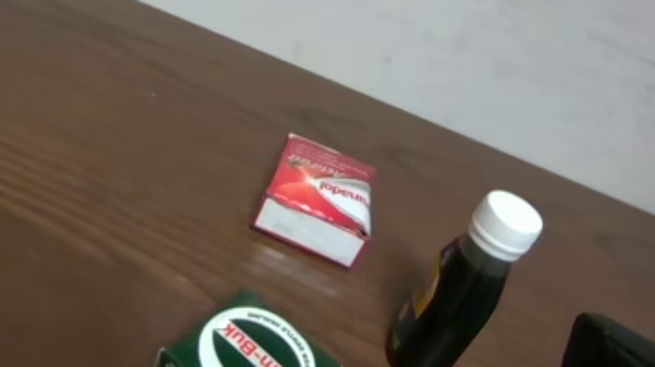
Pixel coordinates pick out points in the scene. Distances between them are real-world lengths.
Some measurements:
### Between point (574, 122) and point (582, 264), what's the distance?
155 millimetres

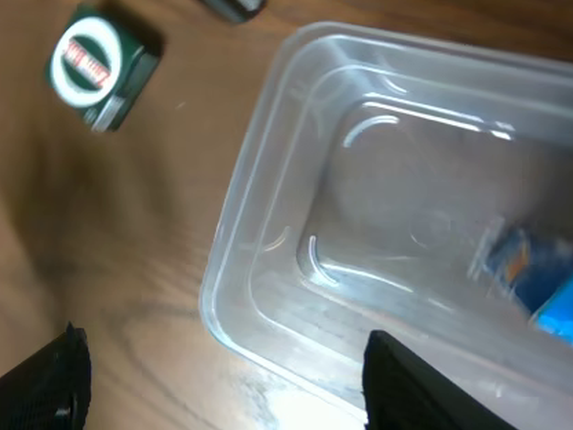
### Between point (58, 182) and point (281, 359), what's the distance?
204 millimetres

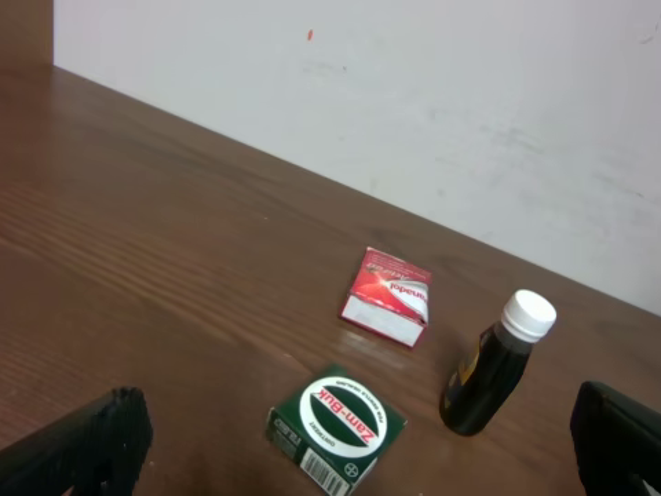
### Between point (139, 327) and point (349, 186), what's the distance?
368 millimetres

